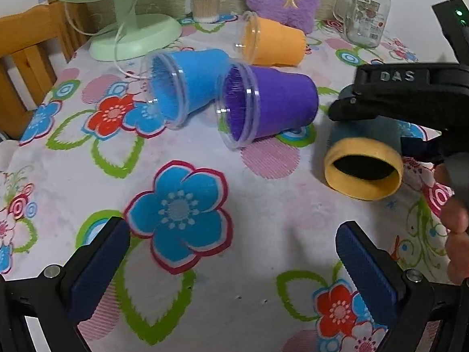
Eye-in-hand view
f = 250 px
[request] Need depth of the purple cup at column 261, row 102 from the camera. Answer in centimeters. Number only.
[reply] 18.4
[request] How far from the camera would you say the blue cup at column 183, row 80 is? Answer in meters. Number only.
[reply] 0.203
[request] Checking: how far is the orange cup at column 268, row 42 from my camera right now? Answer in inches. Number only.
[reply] 11.0
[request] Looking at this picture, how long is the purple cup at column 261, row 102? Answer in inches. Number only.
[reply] 3.7
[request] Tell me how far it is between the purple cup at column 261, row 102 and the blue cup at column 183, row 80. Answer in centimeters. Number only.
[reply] 7.0
